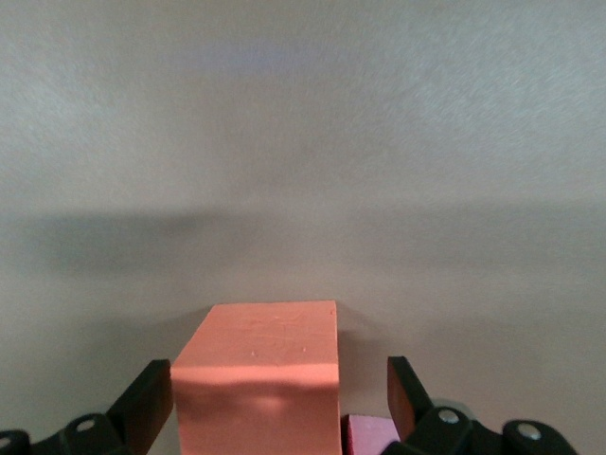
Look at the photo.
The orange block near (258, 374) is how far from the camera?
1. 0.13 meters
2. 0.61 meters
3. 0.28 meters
1
